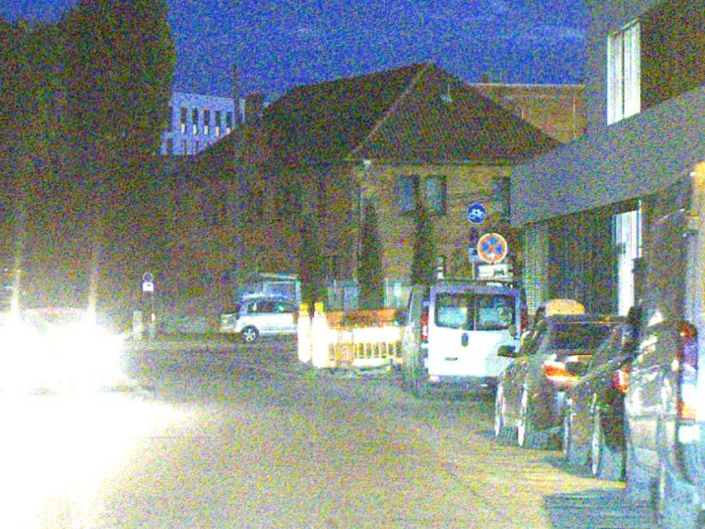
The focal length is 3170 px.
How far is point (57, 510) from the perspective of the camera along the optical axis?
73.5 feet

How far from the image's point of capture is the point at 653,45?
63.8 m

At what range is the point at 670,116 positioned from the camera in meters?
60.3

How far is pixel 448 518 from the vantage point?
73.6 feet
